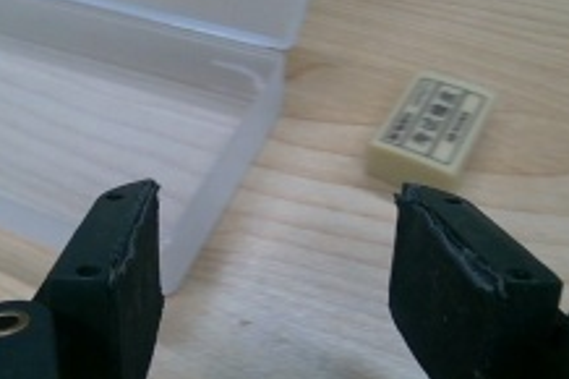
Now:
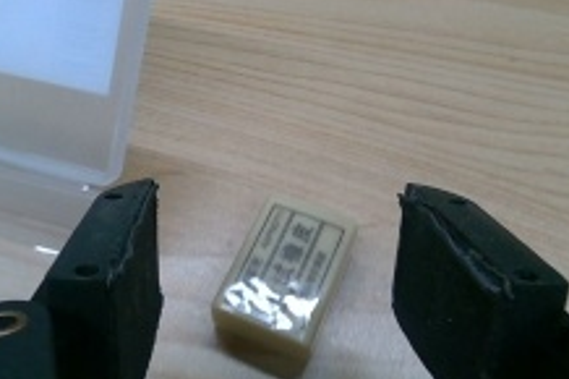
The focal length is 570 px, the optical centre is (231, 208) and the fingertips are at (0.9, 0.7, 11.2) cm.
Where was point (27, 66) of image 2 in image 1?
out of view
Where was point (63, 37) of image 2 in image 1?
out of view
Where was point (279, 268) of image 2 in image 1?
[428, 119]
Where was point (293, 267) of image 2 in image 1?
[441, 120]
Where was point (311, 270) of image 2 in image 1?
[457, 123]
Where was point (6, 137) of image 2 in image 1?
[201, 13]
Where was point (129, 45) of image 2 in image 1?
out of view
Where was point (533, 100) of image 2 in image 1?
out of view
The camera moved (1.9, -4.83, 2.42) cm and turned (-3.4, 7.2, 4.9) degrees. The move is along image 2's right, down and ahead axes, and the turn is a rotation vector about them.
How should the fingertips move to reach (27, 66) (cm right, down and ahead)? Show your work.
Same point in image 1: out of view, so can't triangulate
Estimated depth ≈ 13.4 cm
Right of the camera = (x − centre x) × depth ÷ focal length = (27 − 231) × 13.4 ÷ 570 = -4.8 cm
Down from the camera = (y − centre y) × depth ÷ focal length = (66 − 208) × 13.4 ÷ 570 = -3.3 cm
Offset = (right, down, depth) − fingertips = (-4.8, -3.3, 13.4) − (0.9, 0.7, 11.2) = (-5.7, -4.0, 2.2) cm
Between the fingers? no
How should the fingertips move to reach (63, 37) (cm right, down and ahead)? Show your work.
Same point in image 1: out of view, so can't triangulate
Estimated depth ≈ 13.1 cm
Right of the camera = (x − centre x) × depth ÷ focal length = (63 − 231) × 13.1 ÷ 570 = -3.9 cm
Down from the camera = (y − centre y) × depth ÷ focal length = (37 − 208) × 13.1 ÷ 570 = -3.9 cm
Offset = (right, down, depth) − fingertips = (-3.9, -3.9, 13.1) − (0.9, 0.7, 11.2) = (-4.8, -4.6, 1.9) cm
Between the fingers? no
